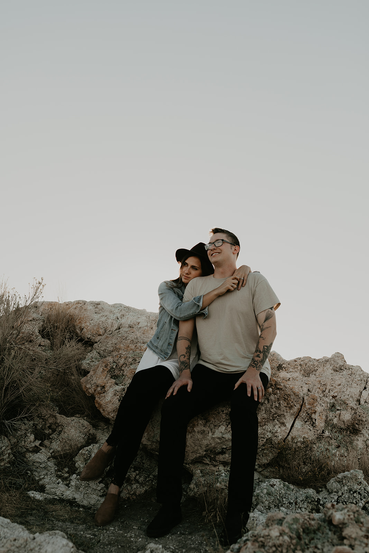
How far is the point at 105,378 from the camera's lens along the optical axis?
429cm

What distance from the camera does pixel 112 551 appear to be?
244 cm

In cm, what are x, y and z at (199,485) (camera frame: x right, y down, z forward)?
(14, 198, 324)

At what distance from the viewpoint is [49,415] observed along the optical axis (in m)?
4.19

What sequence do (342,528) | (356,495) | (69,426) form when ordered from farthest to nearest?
1. (69,426)
2. (356,495)
3. (342,528)

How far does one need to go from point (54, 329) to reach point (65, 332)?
23 centimetres

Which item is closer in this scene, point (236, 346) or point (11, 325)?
point (236, 346)

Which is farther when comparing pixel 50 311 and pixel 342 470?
pixel 50 311

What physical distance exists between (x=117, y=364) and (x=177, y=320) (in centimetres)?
112

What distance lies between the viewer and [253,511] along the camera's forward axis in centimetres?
267

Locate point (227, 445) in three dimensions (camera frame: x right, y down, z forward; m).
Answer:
(0.43, 1.71, 3.46)

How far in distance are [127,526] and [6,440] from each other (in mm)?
1746

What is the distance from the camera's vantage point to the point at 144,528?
2740mm

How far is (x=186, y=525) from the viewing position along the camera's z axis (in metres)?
2.77

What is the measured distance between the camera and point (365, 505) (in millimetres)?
2750

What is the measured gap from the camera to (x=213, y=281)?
3980 mm

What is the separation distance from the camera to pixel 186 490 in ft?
11.1

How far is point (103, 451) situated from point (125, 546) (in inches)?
37.8

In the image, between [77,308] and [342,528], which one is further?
[77,308]

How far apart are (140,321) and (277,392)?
3191mm

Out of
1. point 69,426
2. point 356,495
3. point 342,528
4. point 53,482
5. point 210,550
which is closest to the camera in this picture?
point 342,528

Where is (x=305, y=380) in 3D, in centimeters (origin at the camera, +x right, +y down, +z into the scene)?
(153, 131, 431)

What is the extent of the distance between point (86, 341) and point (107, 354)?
0.99 m
